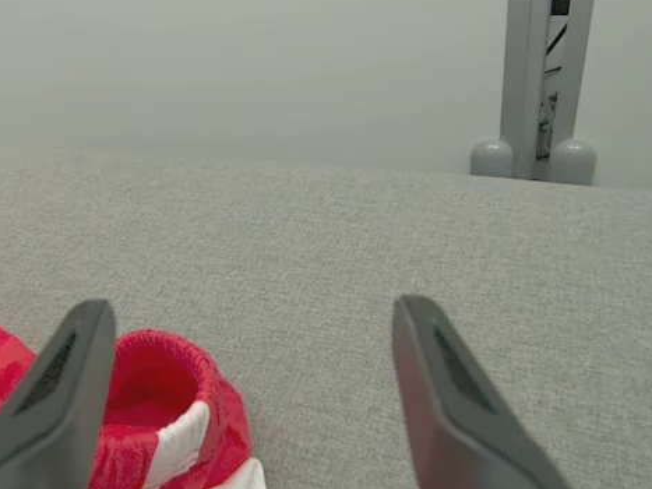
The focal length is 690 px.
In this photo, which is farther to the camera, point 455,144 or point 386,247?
point 455,144

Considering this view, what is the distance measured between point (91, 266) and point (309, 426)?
159mm

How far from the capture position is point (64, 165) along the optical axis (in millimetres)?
479

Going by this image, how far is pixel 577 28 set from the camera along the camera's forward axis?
0.608 meters

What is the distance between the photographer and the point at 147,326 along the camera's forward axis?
0.302 m

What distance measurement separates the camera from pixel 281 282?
0.324 m

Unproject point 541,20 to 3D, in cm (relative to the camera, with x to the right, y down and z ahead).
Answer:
(17.9, -19.0, 60.9)

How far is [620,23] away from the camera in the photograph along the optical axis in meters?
0.595

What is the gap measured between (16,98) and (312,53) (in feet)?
1.306

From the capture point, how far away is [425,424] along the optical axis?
0.089 metres

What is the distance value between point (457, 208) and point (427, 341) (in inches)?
11.40

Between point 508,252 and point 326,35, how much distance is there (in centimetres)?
39.2

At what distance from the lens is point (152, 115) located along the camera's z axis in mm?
775

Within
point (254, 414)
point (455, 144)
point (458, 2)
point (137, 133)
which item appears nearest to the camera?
point (254, 414)

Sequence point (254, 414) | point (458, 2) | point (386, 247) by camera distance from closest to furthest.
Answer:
point (254, 414)
point (386, 247)
point (458, 2)

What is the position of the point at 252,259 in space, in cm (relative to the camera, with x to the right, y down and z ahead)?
(-3.8, 0.7, 34.2)

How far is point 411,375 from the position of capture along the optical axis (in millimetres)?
95

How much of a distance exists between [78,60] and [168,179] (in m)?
0.401

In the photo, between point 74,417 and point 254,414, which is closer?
point 74,417

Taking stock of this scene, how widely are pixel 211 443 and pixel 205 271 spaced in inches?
6.05

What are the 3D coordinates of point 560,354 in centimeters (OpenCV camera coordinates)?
(8.9, 4.2, 27.5)

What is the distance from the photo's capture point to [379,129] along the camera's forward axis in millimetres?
706

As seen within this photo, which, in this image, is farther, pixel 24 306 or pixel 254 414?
pixel 24 306
